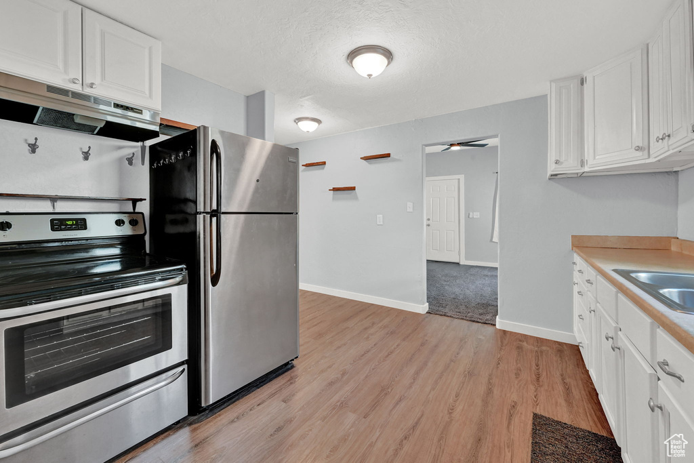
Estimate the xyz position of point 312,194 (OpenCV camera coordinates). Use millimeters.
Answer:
(-540, -577, 4695)

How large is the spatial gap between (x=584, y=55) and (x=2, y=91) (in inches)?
139

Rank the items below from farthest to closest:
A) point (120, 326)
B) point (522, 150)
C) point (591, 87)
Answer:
1. point (522, 150)
2. point (591, 87)
3. point (120, 326)

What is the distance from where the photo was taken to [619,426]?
1.36 meters

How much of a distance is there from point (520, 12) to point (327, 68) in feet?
4.45

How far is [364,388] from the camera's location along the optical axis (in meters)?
2.11

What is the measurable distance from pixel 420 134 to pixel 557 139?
4.80 ft

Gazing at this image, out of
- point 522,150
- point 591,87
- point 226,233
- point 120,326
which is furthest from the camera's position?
point 522,150

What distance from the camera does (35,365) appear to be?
4.04ft

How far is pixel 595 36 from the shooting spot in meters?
1.96

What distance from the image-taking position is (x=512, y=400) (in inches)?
77.0

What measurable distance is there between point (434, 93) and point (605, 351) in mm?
2441

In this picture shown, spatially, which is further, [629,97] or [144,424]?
[629,97]

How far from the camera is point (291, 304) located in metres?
2.36

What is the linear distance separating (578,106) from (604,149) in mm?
504

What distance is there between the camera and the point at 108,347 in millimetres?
1446

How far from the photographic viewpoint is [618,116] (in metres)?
2.16

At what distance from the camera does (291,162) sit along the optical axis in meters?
2.31

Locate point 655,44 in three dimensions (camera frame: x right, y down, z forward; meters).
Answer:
(1.93, -1.17, 1.86)

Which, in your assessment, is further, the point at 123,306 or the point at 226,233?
the point at 226,233

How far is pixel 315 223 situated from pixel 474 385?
317cm

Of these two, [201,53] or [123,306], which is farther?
[201,53]

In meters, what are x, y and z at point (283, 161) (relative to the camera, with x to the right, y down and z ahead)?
(-0.48, -0.53, 2.24)
